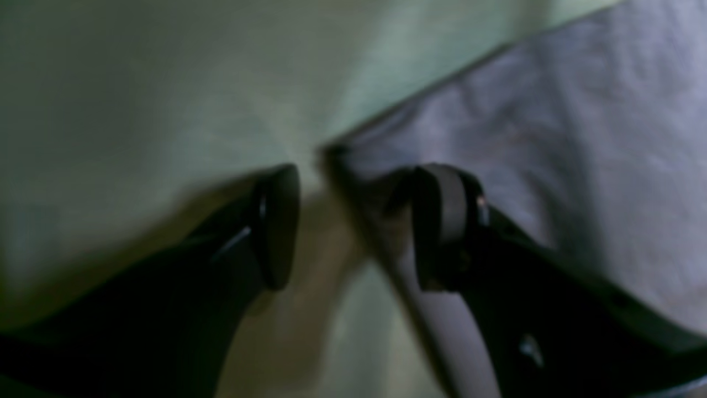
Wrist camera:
Report the point-to-point distance between the surface at (58, 68) and the surface at (304, 19). No need to be exact.
Just about 8 cm.

From the camera's point of view, which is nearer: the surface at (304, 19) or the surface at (429, 298)?
That would be the surface at (304, 19).

What's the distance to the surface at (288, 236) from the camera position? No need to be exact.
10 cm or so.

Along the viewing direction, how far away is the surface at (305, 304)? No need to be exact.
Looks like 12 cm.

